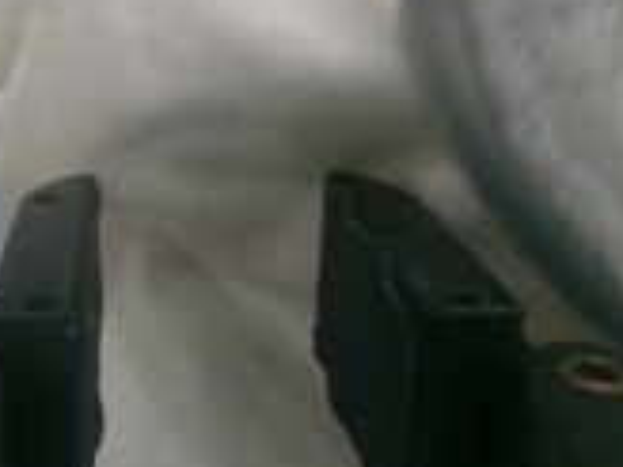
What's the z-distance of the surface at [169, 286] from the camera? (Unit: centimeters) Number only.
15.0
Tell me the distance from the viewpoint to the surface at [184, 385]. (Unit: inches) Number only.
5.8
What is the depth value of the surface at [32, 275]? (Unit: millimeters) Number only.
75
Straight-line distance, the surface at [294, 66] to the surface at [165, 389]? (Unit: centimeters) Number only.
8.1
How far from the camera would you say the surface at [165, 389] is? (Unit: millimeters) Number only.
149
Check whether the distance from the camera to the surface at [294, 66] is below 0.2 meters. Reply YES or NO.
YES.
